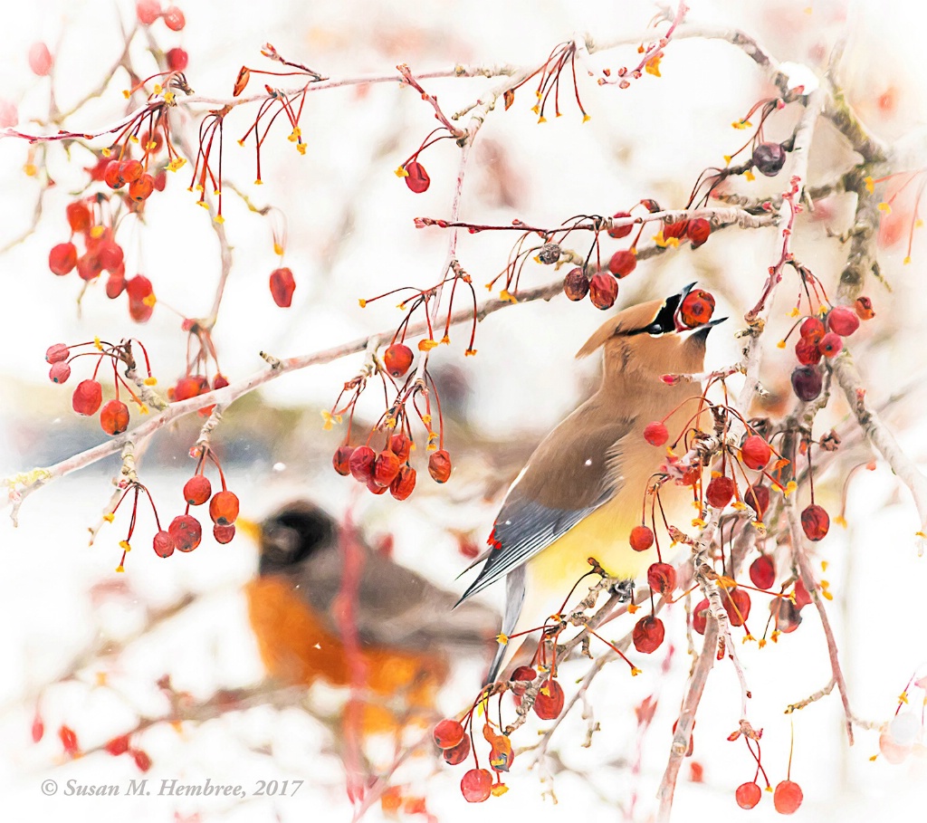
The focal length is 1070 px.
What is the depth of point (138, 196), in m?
0.38
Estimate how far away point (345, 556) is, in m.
0.40
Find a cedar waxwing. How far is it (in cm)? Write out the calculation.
Pixel: (596, 470)
Edges: (488, 681), (693, 283)
Size in pixels = √((693 - 488)² + (681 - 283)²) = 448 px
True size ≈ 16.4 cm
Depth = focal length × true size / size in pixels = 1070 × 16.4 / 448 = 39.2 cm
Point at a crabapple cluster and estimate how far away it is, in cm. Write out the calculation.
Pixel: (395, 439)
Edges: (393, 343), (393, 497)
Size in pixels = 497 - 343 = 154 px
True size ≈ 5.2 cm
Depth = focal length × true size / size in pixels = 1070 × 5.2 / 154 = 36.1 cm
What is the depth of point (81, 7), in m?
0.38
